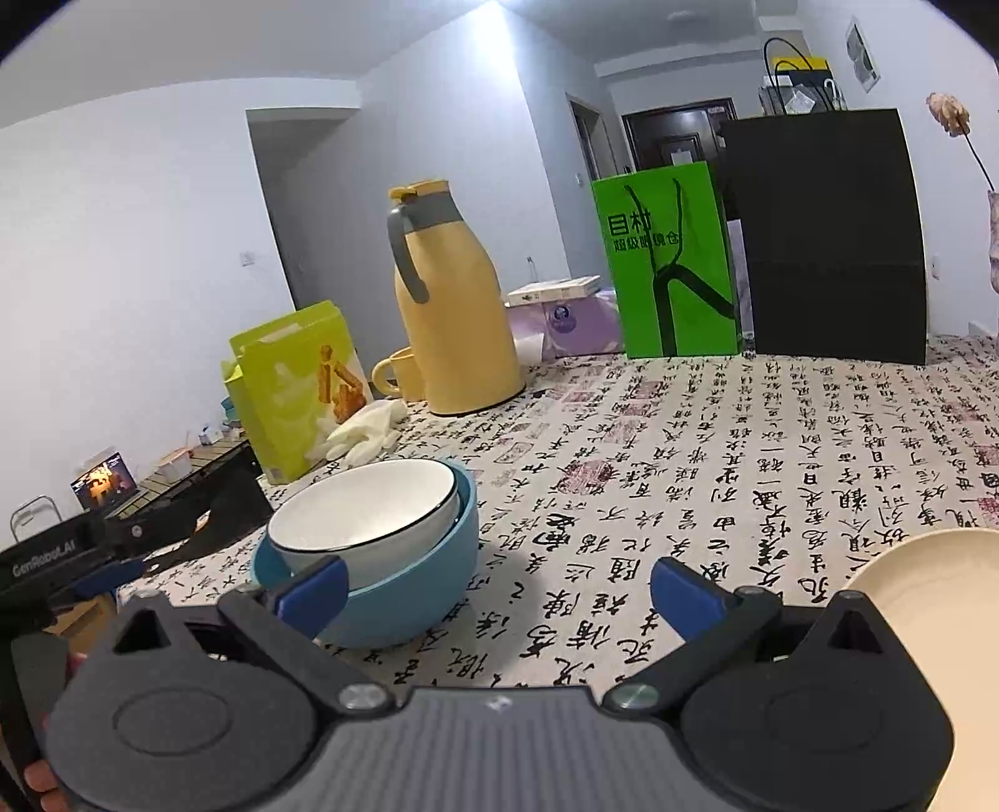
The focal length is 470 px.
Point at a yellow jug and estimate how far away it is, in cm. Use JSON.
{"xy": [449, 294], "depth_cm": 56.9}
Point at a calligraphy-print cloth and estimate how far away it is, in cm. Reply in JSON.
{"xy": [775, 475], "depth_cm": 32.7}
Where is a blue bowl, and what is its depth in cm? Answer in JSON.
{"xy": [393, 610], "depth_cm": 22.8}
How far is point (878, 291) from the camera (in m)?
0.418
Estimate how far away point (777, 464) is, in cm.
33.9
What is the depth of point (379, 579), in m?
0.225
